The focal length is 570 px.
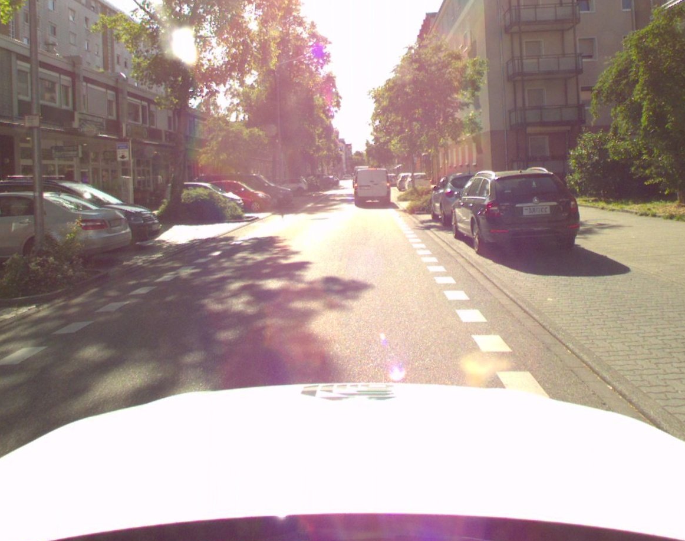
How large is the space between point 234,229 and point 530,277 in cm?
1248

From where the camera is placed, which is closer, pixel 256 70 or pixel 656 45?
pixel 656 45

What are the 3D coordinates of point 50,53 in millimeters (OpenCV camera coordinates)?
(-13762, -10026, 25511)

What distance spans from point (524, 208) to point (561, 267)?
1.42 m

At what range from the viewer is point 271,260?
10.7m

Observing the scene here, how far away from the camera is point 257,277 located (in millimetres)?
9000

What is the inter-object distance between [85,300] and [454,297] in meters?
5.16

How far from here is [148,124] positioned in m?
35.7

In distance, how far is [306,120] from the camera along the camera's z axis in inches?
2070

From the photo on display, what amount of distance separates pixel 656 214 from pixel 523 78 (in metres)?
19.4

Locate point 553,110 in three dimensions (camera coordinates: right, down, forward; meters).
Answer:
(11.61, -8.67, 30.54)

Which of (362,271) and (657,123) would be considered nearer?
(362,271)

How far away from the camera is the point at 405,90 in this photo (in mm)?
21791

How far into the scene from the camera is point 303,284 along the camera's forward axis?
8.19m

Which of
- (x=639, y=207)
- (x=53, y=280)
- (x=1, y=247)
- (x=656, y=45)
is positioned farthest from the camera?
(x=639, y=207)

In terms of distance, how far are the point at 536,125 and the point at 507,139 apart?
198 cm

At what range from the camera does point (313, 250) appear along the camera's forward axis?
38.9ft

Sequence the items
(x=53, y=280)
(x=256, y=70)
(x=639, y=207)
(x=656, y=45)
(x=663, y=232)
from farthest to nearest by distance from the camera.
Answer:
(x=256, y=70) > (x=639, y=207) > (x=656, y=45) > (x=663, y=232) > (x=53, y=280)

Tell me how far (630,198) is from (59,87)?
79.1ft

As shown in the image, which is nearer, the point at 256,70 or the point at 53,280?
the point at 53,280

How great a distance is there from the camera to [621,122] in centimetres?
1514

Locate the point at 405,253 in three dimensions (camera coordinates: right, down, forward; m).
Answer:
(1.19, -0.36, 10.93)

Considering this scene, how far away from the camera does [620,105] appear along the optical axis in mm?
17244
